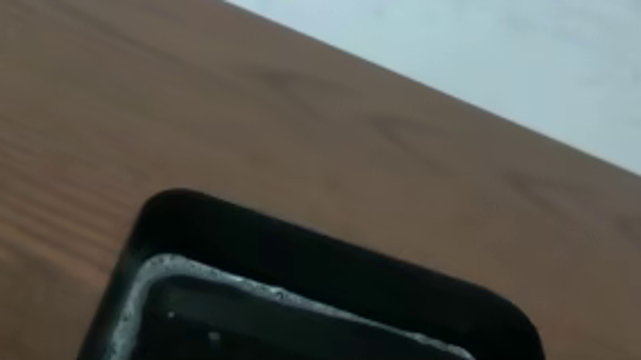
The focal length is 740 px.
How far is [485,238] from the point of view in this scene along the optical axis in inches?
18.35

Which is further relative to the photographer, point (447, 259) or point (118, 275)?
point (447, 259)

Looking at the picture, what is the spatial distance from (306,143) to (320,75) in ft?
0.33

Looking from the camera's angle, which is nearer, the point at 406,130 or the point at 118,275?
the point at 118,275

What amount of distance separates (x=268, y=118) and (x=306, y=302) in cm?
16.9

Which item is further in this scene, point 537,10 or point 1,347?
point 537,10

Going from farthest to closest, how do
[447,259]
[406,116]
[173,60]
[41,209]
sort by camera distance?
[406,116] > [173,60] > [447,259] > [41,209]

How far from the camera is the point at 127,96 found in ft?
1.45

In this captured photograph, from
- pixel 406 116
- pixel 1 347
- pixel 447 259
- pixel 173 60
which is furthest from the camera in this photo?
pixel 406 116

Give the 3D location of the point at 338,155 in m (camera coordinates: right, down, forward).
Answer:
(0.012, -0.017, 0.480)

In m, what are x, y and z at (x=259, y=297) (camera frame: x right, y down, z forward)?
(-0.028, 0.054, 0.340)

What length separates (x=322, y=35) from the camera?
600 millimetres

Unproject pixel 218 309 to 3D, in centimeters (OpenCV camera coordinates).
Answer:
(-4.4, 5.6, 32.5)

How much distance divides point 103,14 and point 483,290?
0.32 m

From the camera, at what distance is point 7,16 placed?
0.46 metres

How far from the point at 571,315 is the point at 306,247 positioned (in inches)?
7.48

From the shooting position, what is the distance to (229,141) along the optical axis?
1.459 ft

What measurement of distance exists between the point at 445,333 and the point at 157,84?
23.7 cm

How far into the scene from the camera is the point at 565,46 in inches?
22.99

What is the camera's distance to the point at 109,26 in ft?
1.64

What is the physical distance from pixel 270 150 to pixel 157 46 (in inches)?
4.66

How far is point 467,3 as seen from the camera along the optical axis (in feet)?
1.88

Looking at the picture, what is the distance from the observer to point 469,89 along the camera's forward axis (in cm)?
61.3
